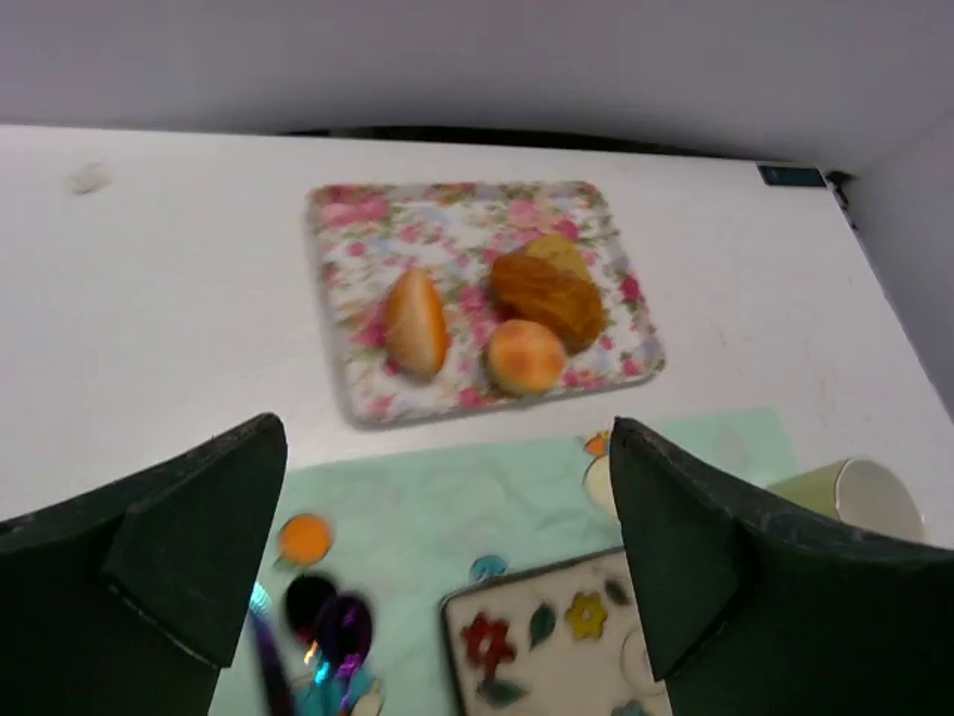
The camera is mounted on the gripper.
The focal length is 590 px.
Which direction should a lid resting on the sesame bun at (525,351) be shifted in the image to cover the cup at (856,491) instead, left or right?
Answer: right
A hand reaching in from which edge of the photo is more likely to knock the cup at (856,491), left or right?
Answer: right
